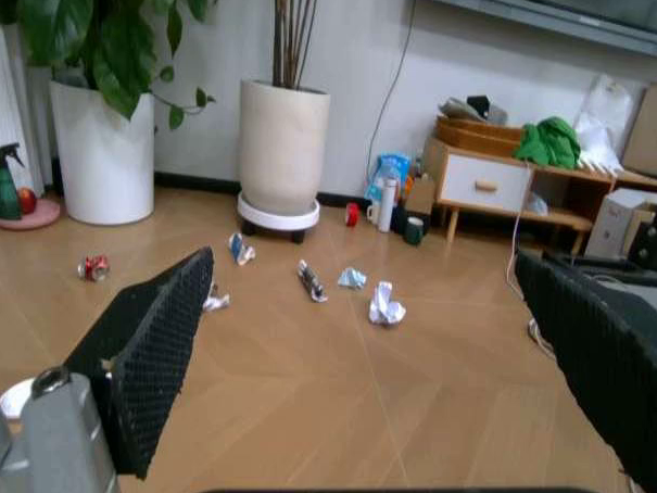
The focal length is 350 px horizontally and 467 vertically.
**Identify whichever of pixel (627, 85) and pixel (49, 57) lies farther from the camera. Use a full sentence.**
Comparing pixel (627, 85) with pixel (49, 57), the object at greater depth is pixel (627, 85).

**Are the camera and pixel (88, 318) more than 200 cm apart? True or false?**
false

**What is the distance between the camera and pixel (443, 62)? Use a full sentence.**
The distance between the lens and pixel (443, 62) is 199 cm.

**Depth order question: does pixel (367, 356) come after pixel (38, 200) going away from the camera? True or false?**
false

